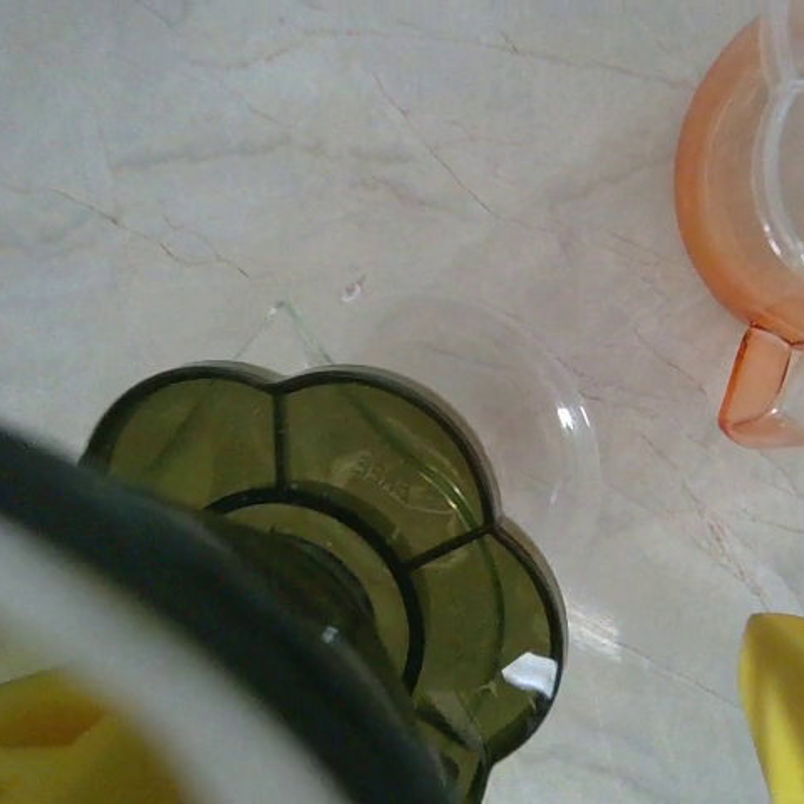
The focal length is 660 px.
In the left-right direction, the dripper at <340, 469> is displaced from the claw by 2.6cm to the left.
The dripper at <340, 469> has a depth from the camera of 11.0cm.
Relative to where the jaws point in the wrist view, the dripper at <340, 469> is 1.4cm up.
